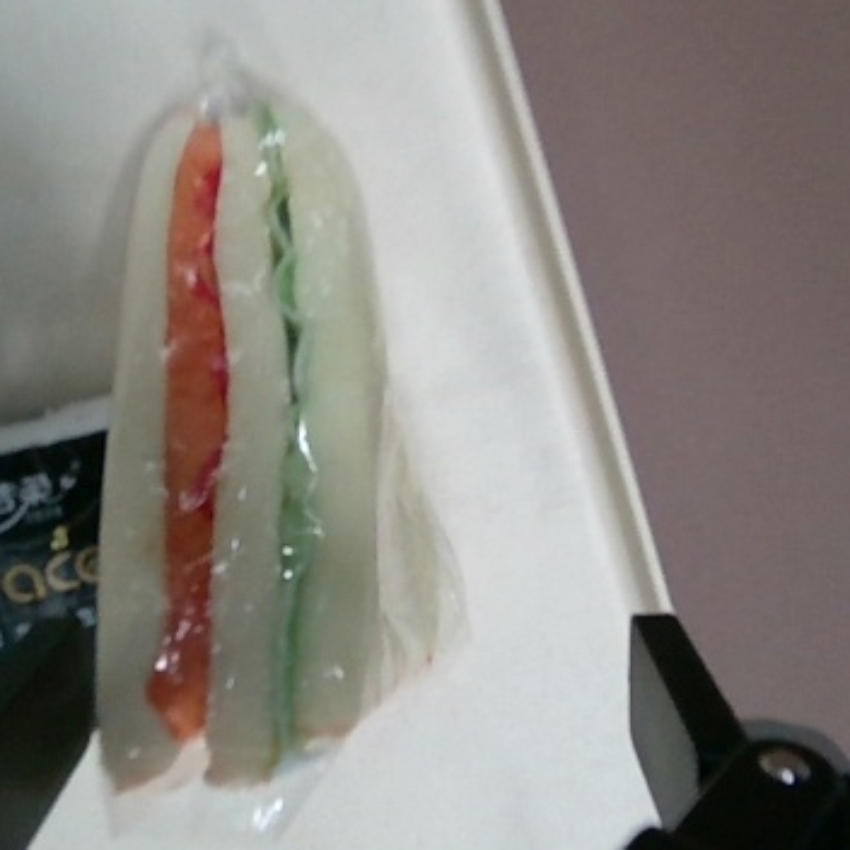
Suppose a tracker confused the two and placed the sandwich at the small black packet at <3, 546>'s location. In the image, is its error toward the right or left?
left
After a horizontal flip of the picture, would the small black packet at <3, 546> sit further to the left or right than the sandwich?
right
